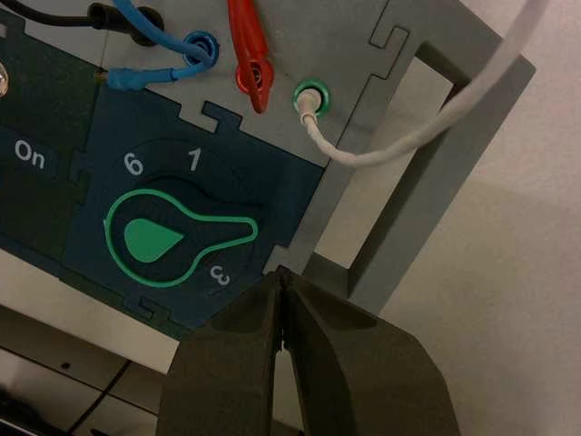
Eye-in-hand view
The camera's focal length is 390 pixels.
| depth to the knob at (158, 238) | 0.148 m |
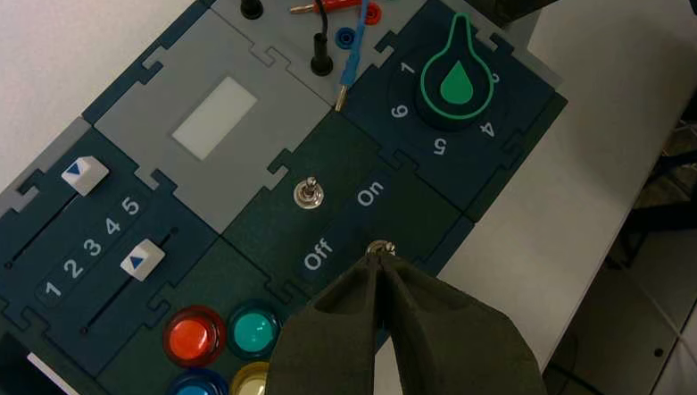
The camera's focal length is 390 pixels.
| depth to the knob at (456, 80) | 0.216 m |
